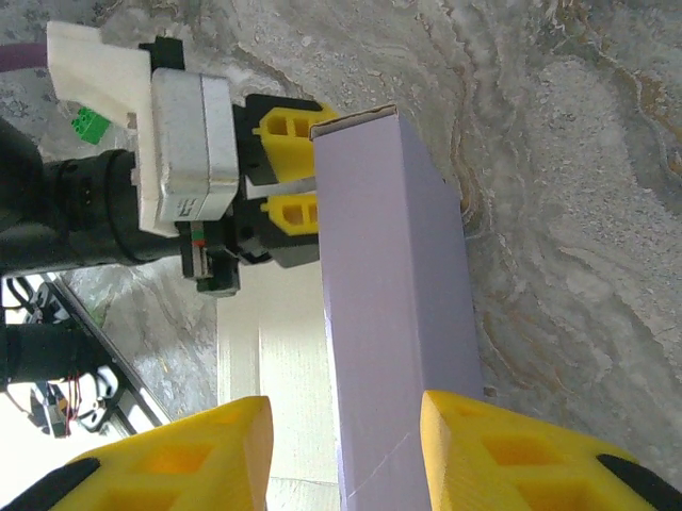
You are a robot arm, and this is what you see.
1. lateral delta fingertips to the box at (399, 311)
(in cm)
Right: 2.0 centimeters.
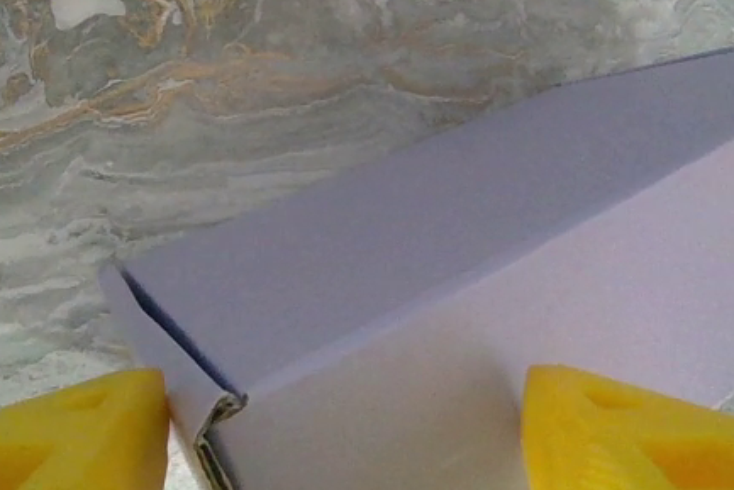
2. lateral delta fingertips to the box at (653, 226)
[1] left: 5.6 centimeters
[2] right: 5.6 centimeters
2
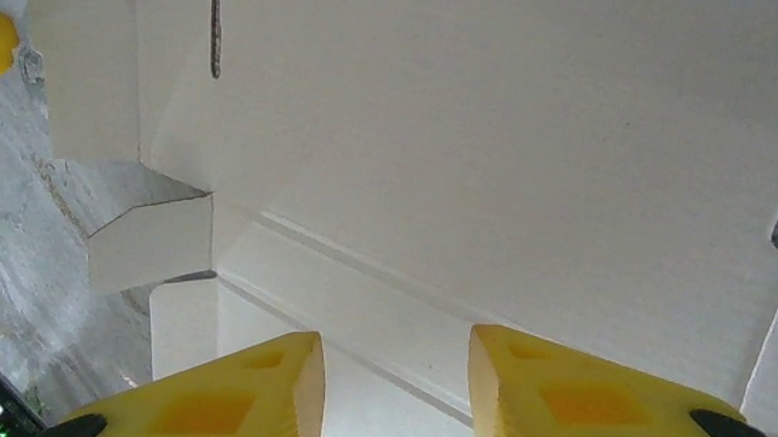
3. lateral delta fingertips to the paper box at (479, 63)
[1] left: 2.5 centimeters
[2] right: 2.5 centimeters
2
